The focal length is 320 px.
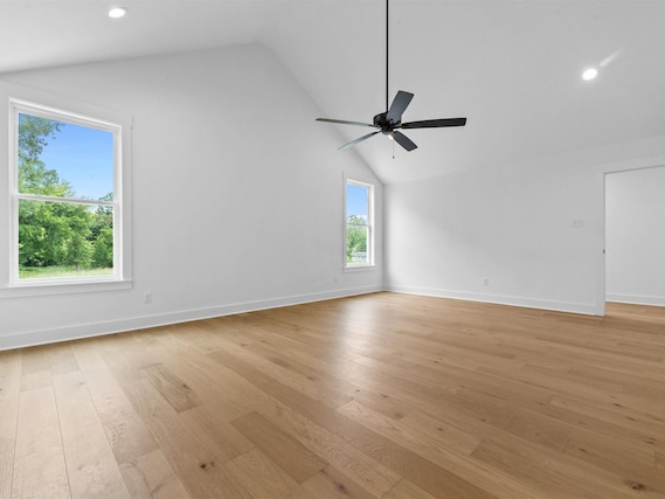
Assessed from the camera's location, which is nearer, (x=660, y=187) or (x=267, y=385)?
(x=267, y=385)

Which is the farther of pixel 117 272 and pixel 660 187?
pixel 660 187

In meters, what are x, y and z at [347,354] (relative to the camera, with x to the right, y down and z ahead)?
(0.14, 0.92, 2.84)

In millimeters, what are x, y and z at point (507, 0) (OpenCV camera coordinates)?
(1781, -2523, 3241)

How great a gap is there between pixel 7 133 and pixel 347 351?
367cm

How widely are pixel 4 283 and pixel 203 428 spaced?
2736mm

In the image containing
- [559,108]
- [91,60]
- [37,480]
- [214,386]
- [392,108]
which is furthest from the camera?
[559,108]

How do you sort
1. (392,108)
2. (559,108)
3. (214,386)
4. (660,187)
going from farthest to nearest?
(660,187) → (559,108) → (392,108) → (214,386)

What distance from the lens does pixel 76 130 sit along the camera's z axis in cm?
352

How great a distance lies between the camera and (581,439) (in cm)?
155

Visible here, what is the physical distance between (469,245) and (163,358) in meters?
4.99

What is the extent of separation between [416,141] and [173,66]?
3738 mm

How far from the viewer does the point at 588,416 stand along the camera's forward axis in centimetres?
176

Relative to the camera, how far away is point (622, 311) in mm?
4681

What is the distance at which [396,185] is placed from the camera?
22.3 ft

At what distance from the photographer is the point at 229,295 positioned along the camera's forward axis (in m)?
4.55

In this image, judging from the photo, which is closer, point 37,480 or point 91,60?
point 37,480

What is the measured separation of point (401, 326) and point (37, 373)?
10.8ft

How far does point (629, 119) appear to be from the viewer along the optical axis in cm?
398

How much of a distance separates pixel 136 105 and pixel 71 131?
0.70m

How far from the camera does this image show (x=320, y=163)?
5755mm

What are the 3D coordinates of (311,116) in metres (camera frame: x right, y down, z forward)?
(-0.36, -2.32, 5.67)

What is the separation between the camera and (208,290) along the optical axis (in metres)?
4.35
